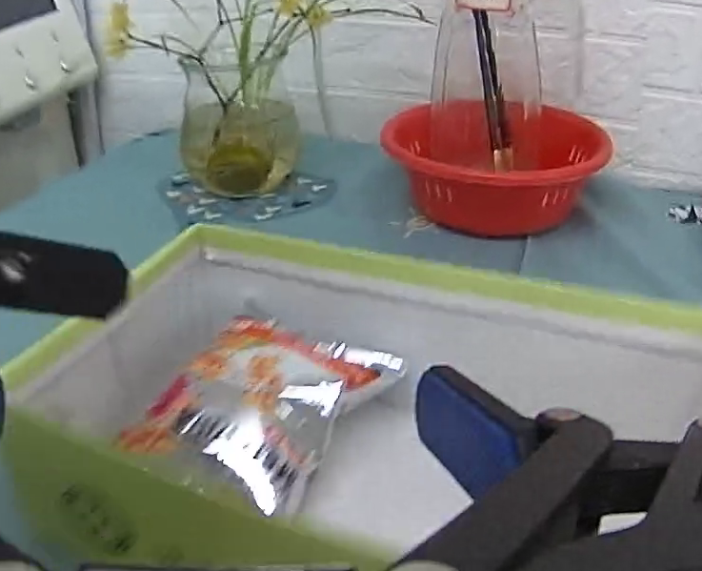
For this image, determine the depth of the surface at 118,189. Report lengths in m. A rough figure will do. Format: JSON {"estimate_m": 0.62}
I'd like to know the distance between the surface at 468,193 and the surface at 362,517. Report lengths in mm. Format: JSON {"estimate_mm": 286}
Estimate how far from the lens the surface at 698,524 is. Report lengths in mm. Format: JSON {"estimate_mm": 66}
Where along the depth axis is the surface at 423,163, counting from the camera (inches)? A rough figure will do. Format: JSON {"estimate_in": 20}
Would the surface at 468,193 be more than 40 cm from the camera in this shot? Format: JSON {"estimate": true}
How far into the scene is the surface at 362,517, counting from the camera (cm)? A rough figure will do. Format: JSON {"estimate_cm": 30}
